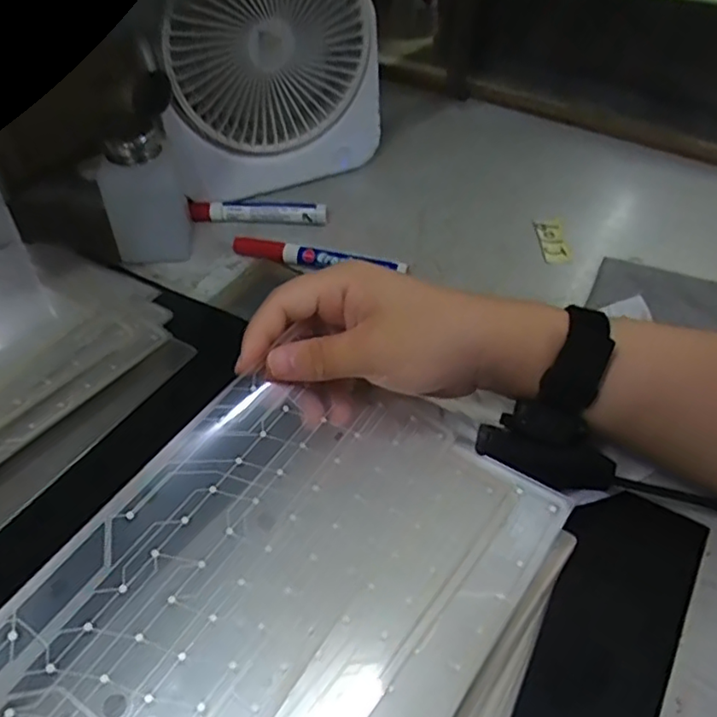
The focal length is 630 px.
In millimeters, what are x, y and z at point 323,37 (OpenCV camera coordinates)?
(-28, -259, 506)

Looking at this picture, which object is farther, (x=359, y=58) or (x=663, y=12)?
(x=663, y=12)

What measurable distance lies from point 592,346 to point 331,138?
1.125ft

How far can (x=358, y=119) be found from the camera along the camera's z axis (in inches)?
22.00

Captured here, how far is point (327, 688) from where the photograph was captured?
0.260m

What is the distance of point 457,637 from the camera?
27.5cm

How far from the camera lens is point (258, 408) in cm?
32.1

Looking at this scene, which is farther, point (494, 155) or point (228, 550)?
point (494, 155)

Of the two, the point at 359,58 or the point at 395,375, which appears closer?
the point at 395,375

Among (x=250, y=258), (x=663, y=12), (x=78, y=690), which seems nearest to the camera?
(x=78, y=690)

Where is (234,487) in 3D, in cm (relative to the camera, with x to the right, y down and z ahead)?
(-5.9, 6.2, 30.0)

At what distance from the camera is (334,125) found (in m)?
0.553

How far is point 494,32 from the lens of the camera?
2.615ft

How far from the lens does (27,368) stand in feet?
1.210

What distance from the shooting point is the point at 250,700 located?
25.4 centimetres

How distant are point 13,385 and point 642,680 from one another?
0.361 metres

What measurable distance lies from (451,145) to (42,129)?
1.288 feet

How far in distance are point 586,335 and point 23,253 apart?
0.388 m

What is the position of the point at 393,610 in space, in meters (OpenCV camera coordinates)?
(0.016, 0.113, 0.282)

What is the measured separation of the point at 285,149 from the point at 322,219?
74mm

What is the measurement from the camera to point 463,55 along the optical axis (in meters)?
0.695

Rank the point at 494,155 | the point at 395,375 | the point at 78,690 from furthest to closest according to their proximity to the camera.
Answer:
the point at 494,155, the point at 395,375, the point at 78,690

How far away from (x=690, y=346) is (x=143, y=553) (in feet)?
0.951
